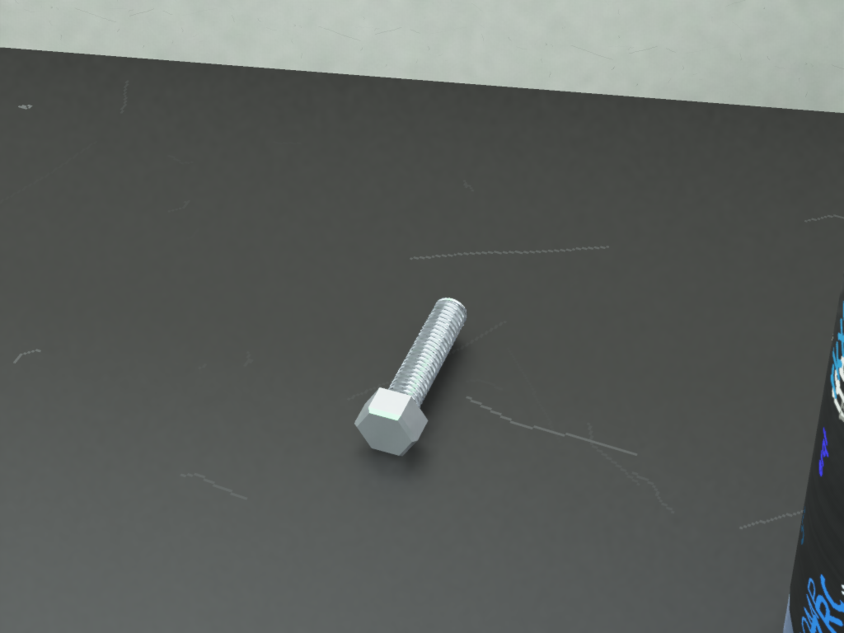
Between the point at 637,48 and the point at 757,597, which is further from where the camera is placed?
the point at 637,48

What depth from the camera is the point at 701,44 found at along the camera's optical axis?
0.493m

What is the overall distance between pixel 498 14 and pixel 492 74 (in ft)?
0.062

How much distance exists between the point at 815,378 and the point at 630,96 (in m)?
0.107

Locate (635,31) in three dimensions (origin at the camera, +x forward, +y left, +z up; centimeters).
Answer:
(49.3, -5.3, 7.1)

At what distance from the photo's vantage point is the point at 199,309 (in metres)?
0.453

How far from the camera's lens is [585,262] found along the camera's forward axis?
46.2 cm

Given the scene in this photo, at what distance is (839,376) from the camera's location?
31.8cm

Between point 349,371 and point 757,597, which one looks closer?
point 757,597

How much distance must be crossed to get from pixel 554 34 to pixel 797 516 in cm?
15.2

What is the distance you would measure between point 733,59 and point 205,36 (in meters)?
0.136

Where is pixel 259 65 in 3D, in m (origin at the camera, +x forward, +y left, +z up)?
(0.519, 0.043, 0.066)

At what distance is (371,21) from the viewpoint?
1.653 ft

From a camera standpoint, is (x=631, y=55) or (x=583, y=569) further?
(x=631, y=55)

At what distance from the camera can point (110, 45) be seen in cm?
52.3

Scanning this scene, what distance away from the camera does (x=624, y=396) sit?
43.0 centimetres

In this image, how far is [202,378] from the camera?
1.434 feet
